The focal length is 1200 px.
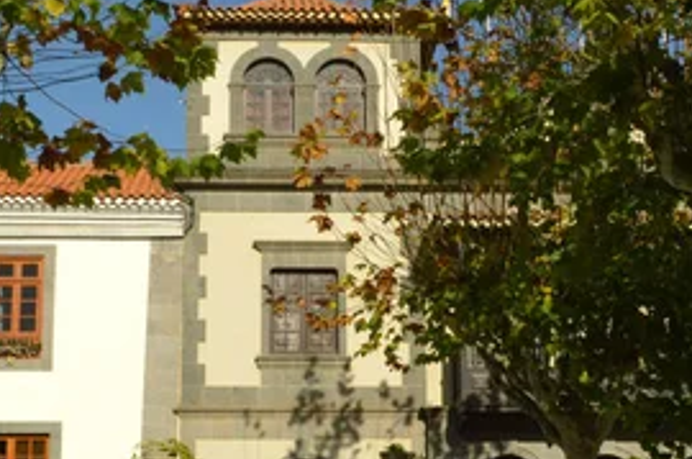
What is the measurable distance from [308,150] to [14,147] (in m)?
6.13

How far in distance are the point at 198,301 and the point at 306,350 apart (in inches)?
76.2

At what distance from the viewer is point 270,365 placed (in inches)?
762

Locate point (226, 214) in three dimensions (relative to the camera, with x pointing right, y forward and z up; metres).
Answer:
(-1.98, 19.93, 0.25)

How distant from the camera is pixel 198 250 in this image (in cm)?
1977

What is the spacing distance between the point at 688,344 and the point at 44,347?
1230 centimetres

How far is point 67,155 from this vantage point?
7322 mm

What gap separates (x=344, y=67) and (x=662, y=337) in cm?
1140

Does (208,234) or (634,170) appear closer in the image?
(634,170)

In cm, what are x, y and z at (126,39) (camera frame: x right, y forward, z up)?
(-127, 700, 110)

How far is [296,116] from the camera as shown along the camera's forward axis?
2032 cm

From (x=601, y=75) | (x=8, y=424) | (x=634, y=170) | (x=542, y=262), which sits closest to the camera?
(x=601, y=75)

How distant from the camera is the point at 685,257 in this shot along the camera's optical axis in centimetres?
941

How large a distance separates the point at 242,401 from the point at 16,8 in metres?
12.8

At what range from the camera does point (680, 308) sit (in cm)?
953

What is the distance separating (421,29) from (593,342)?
5519mm

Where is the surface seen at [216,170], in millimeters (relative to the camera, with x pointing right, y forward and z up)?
(-812, 7532, 367)

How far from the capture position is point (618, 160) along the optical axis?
8561mm

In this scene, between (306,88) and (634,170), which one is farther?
(306,88)

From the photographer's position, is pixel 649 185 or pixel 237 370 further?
pixel 237 370

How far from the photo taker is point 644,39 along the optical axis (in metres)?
7.63

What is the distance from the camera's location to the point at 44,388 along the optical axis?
1913cm

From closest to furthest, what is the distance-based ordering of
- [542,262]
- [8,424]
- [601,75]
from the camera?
[601,75]
[542,262]
[8,424]
